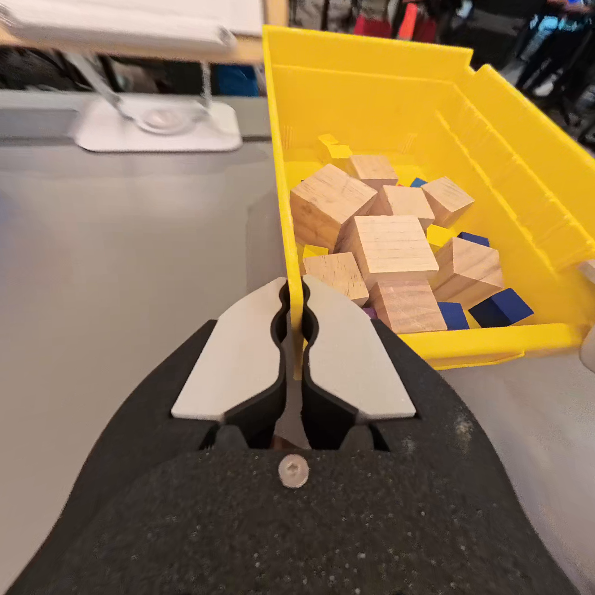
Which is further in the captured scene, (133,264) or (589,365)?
(133,264)

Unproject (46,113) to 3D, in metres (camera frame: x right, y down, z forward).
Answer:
(-0.390, -0.285, 0.388)

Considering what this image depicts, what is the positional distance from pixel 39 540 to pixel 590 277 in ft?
1.183

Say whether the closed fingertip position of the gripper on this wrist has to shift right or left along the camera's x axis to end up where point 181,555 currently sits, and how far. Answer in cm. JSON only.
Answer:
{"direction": "left", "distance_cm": 1.7}

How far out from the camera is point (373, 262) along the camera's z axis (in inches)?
6.66

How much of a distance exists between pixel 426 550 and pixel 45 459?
0.229m

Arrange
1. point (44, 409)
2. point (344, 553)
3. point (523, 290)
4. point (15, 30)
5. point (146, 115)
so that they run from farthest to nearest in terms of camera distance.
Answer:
point (146, 115), point (15, 30), point (523, 290), point (44, 409), point (344, 553)

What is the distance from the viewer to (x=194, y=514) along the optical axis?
4.3cm

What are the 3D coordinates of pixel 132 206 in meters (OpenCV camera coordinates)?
(-0.196, -0.108, 0.297)

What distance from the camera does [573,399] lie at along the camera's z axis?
223 millimetres

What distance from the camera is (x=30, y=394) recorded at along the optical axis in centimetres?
18.0

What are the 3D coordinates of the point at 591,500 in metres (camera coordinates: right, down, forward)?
(0.213, 0.147, 0.181)

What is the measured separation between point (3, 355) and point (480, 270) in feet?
1.217

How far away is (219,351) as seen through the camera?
0.081 metres

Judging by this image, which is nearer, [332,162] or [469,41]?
[332,162]

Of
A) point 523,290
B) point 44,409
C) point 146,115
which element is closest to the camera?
point 44,409

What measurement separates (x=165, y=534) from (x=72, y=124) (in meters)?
0.556

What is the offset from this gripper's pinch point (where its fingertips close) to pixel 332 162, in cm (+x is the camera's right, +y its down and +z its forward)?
(3.8, -13.4, 12.1)

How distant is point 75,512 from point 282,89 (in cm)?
32.7

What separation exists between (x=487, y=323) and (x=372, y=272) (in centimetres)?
11.9

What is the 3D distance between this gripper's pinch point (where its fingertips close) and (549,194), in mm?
208

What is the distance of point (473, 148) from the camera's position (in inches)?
9.65

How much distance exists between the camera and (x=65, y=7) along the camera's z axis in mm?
235

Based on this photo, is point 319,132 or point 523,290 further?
point 319,132

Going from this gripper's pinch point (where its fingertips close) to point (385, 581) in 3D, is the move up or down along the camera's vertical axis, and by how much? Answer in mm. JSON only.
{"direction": "down", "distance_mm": 52}

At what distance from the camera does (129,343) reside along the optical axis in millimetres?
208

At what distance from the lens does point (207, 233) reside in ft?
0.942
